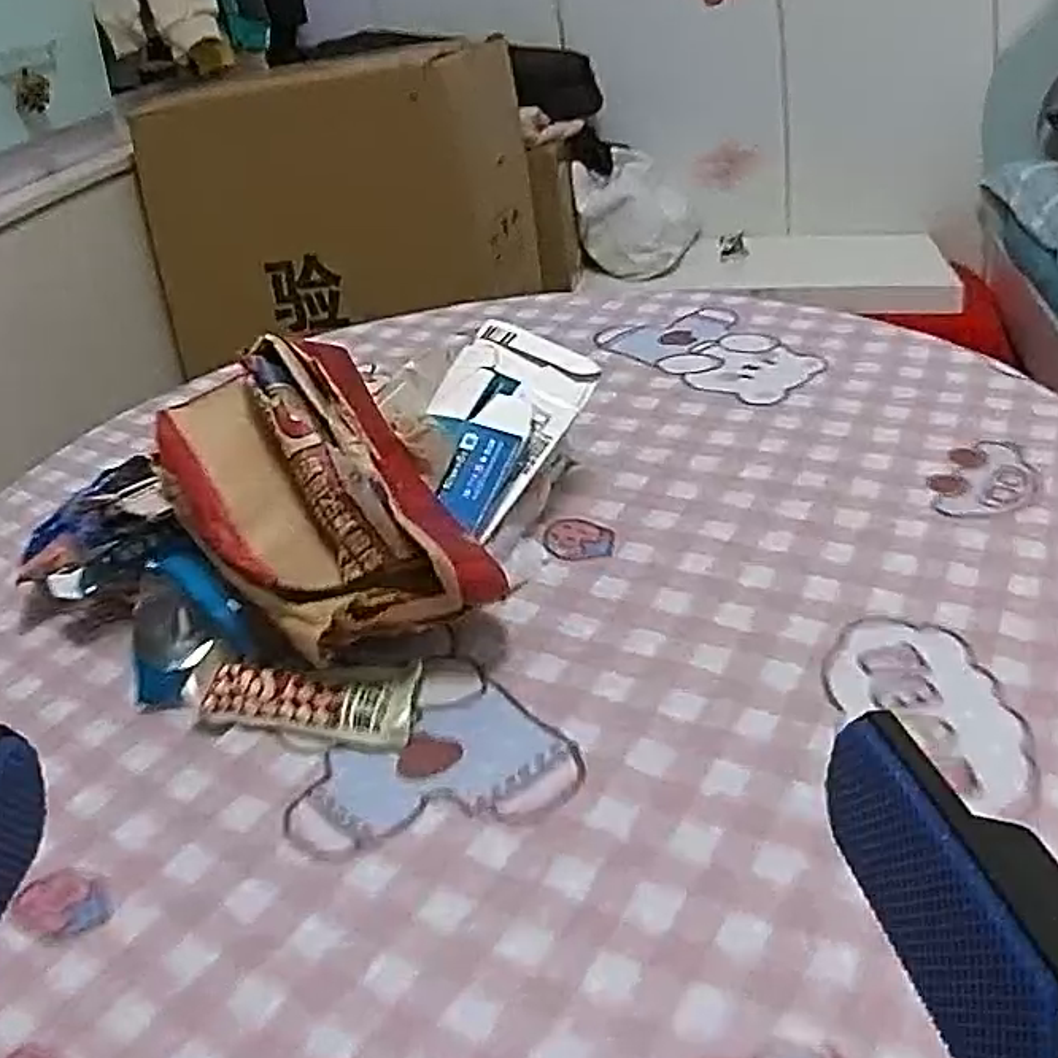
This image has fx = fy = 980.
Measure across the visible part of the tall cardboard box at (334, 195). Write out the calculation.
True span ~ 52.2 cm
Edges: (151, 240), (524, 149)
Span in the image = sqrt((524 - 151)**2 + (240 - 149)**2) = 384 px
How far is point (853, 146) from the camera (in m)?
1.603
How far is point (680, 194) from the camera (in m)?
1.739
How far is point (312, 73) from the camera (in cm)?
113.2
